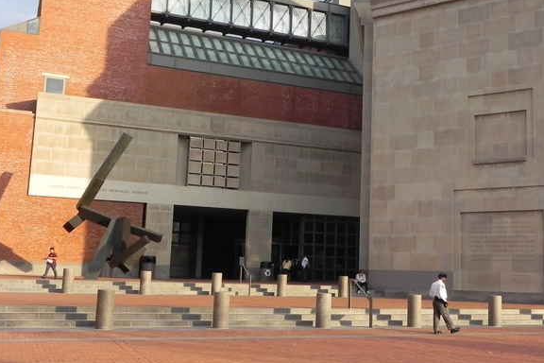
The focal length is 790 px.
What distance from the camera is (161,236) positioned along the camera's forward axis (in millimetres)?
37465

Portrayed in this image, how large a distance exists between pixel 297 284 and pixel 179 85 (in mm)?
13195

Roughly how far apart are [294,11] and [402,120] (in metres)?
23.6

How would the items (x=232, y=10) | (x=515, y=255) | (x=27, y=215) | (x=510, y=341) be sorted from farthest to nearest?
1. (x=232, y=10)
2. (x=27, y=215)
3. (x=515, y=255)
4. (x=510, y=341)

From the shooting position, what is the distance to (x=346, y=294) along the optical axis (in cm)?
3104

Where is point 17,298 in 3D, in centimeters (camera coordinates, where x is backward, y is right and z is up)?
(-2462, -771, -351)

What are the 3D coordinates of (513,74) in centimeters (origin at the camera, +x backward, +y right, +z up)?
(-3071, 963, 427)

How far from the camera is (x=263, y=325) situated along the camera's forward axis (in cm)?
2028

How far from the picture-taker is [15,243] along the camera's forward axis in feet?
129

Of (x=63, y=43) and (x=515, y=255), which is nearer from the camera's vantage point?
(x=515, y=255)

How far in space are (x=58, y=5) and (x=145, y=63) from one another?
5.52m

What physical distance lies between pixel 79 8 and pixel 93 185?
496 inches

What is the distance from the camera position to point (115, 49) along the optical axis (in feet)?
141

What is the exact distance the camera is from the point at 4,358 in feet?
42.7

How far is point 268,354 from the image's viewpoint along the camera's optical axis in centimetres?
1425

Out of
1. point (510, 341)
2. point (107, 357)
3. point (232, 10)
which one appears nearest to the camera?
point (107, 357)

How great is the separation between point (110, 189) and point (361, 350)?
27826mm

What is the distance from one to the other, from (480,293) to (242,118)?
18.7m

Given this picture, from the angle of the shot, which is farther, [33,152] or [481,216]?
[33,152]

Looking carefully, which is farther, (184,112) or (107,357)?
(184,112)

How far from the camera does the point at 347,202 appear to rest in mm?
46945

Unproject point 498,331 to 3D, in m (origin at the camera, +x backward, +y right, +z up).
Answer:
(-20.65, 5.94, -3.93)

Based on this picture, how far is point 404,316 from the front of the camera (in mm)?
23316
